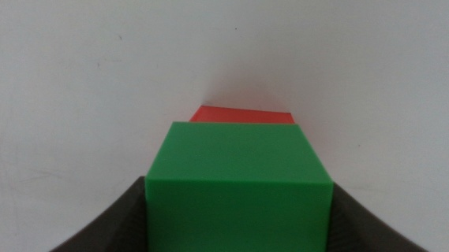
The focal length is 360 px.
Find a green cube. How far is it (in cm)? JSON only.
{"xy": [238, 181], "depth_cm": 10.3}
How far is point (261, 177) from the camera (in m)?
0.106
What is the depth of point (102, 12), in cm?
19.0
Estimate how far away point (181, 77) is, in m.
0.193
